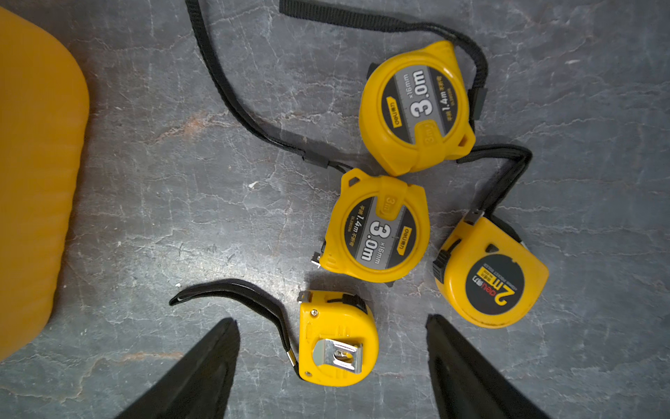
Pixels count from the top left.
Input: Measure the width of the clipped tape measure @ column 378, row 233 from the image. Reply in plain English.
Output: The clipped tape measure @ column 378, row 233 measures 2.3 inches across.
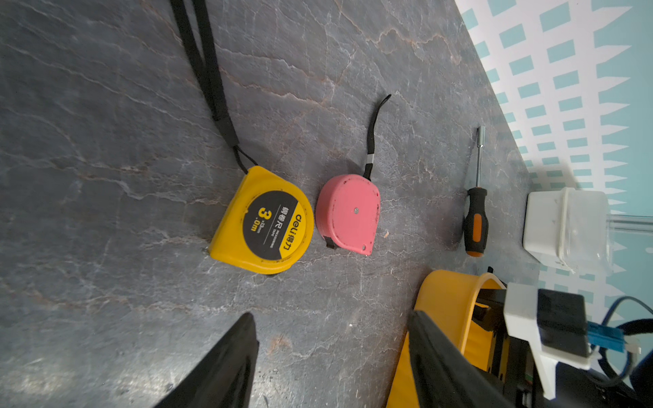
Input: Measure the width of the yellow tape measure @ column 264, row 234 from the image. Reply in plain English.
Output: The yellow tape measure @ column 264, row 234 measures 2.1 inches across.
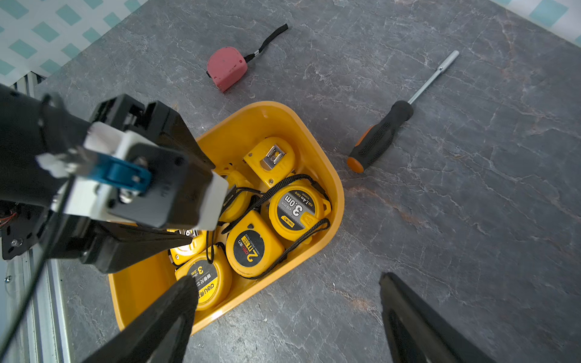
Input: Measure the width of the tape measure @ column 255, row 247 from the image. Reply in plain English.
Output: The tape measure @ column 255, row 247 measures 2.2 inches across.
